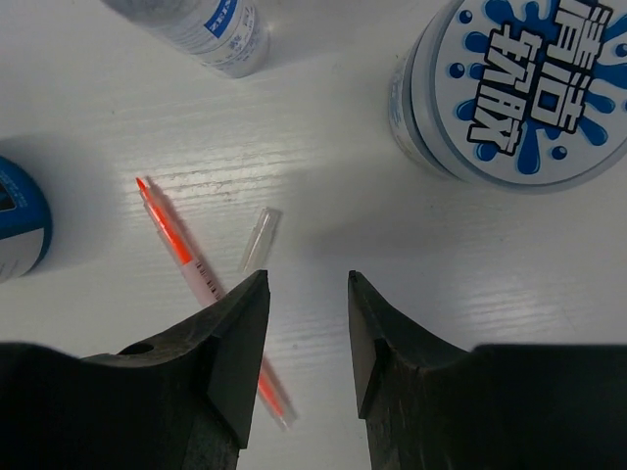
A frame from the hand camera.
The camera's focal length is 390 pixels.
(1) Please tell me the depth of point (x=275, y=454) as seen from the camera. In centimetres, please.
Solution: 20.9
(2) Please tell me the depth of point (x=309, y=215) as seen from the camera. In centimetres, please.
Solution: 18.1
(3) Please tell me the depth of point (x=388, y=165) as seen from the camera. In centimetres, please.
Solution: 17.5
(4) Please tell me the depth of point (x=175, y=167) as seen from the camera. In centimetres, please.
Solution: 17.8
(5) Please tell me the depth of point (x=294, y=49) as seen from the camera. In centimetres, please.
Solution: 16.6
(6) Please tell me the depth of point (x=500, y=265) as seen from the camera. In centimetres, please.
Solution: 18.2
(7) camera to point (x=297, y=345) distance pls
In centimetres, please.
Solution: 19.5
